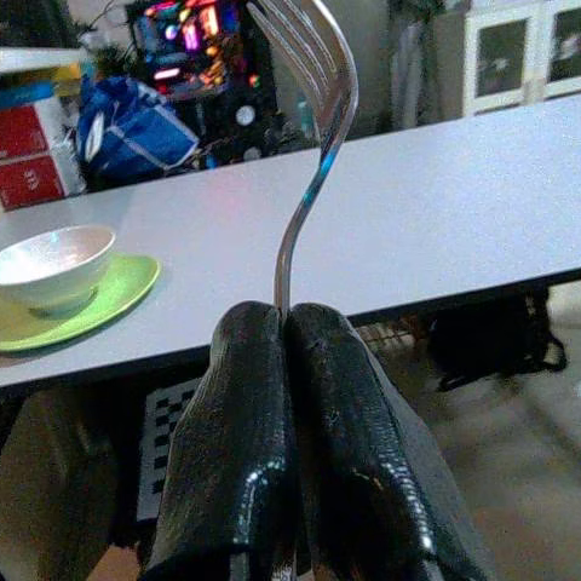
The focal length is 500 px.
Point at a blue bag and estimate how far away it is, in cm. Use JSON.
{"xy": [131, 136], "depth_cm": 108.7}
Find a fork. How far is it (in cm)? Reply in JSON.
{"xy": [314, 49], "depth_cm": 10.4}
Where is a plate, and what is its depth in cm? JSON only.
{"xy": [5, 326], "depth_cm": 52.0}
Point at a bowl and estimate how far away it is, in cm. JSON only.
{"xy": [42, 285], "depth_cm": 47.3}
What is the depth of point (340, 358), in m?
0.074
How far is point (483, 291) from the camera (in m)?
0.416
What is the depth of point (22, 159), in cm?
103.8
